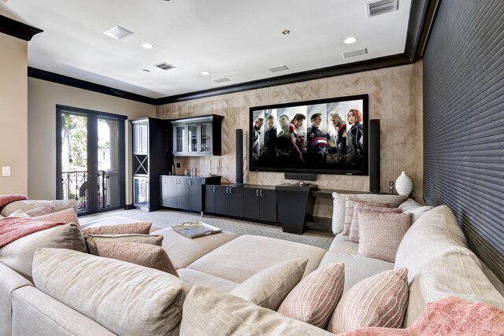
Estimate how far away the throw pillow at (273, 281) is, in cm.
103.8
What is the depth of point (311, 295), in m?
0.923
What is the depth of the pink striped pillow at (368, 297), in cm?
85.5
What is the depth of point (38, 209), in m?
2.225
